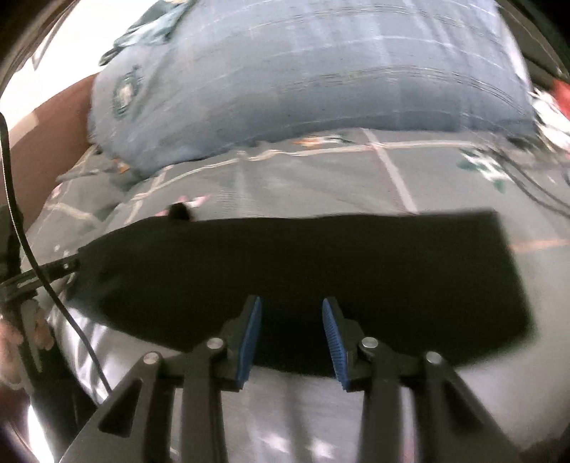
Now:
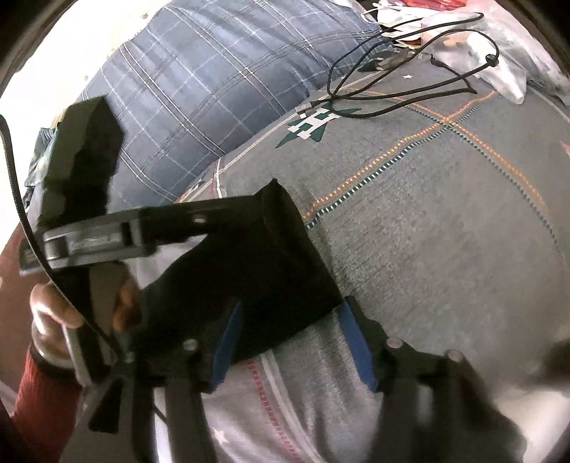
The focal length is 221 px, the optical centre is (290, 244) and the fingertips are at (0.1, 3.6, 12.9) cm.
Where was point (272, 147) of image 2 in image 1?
[452, 163]
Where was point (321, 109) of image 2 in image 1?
[493, 160]
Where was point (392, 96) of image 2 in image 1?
[546, 192]
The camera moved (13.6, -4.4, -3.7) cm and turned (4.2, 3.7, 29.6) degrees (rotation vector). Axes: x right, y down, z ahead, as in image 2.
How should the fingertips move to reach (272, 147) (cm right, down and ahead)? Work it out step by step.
Match in image 1: (452, 163)
Lens distortion: too large to triangulate
Depth ≈ 25.7 cm
Right of the camera ≈ -2.2 cm
Down from the camera ≈ -12.2 cm
From the fingertips = (right, down, depth) - fingertips = (-2.2, -12.2, 25.7) - (0.1, 3.6, 12.9) = (-2.3, -15.8, 12.8) cm
Between the fingers? no
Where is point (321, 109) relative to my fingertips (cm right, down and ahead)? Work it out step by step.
Match in image 1: (493, 160)
Lens distortion: too large to triangulate
Depth ≈ 25.2 cm
Right of the camera ≈ 4.2 cm
Down from the camera ≈ -18.0 cm
From the fingertips = (right, down, depth) - fingertips = (4.2, -18.0, 25.2) - (0.1, 3.6, 12.9) = (4.1, -21.6, 12.3) cm
Between the fingers? no
